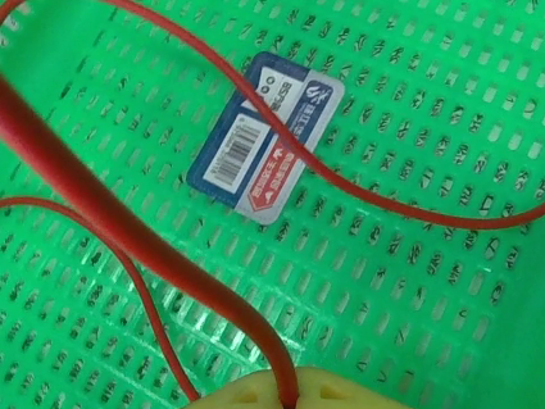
The real-world distance between pixel (313, 298) and the basket floor near (482, 64) is approximately 94 millimeters.
The straight-line distance between pixel (290, 251) and pixel (477, 381) is 66 millimeters.
The camera sees pixel (355, 39) at a depth of 173 millimeters.
The actual distance between pixel (54, 216) and pixel (399, 62) is close to 130 millimeters.
The vector from pixel (355, 39) to pixel (380, 133) has a length of 36 millimeters.
